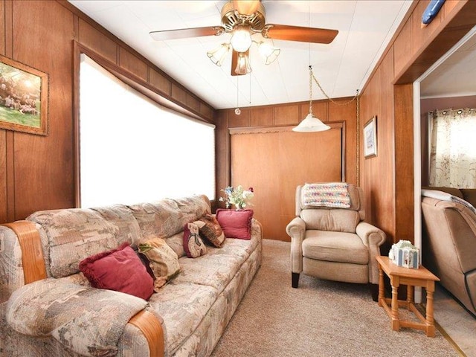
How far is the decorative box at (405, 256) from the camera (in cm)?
185.6
